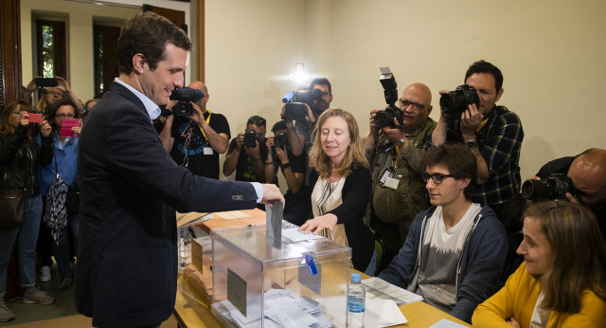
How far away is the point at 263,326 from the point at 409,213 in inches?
62.2

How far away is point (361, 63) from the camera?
4.41 meters

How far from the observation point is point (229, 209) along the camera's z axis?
4.31 feet

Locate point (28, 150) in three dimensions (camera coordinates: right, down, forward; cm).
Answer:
(-206, -10, 327)

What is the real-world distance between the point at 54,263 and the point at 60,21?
12.4 feet

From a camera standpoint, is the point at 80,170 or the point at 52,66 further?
the point at 52,66

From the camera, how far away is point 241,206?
4.35 ft

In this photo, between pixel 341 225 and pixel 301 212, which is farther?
pixel 301 212

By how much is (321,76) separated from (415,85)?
2.08 m

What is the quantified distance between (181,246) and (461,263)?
131 centimetres

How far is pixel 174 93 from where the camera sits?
10.3 feet

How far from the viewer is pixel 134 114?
3.96 ft

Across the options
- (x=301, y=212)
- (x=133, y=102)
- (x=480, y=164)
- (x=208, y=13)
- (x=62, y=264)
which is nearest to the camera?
(x=133, y=102)

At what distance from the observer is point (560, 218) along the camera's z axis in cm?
147

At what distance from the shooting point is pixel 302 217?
10.2ft

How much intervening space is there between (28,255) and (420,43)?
3605mm

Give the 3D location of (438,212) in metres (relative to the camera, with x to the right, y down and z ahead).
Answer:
(0.67, 0.24, 2.12)

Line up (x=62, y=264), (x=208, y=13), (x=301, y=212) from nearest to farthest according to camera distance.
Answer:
1. (x=301, y=212)
2. (x=62, y=264)
3. (x=208, y=13)

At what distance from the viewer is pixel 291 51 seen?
5098 millimetres

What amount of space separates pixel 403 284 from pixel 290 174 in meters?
1.52

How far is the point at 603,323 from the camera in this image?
1.36 meters

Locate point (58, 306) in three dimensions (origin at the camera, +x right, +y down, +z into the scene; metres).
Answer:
(-1.89, 1.10, 3.34)
